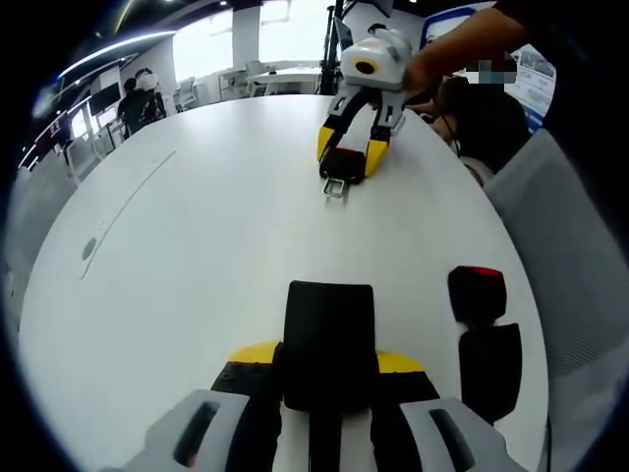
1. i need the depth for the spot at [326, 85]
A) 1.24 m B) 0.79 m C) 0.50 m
B
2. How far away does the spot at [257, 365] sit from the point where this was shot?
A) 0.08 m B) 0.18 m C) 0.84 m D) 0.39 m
A
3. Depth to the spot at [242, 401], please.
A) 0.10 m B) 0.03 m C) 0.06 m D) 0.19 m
C
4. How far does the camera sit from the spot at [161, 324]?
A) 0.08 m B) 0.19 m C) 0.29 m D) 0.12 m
D
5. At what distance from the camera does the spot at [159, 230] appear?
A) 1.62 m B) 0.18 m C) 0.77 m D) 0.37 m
B
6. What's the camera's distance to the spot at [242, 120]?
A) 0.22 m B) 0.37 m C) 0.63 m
B
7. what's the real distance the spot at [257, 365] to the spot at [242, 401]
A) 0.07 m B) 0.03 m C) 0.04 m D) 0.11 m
B
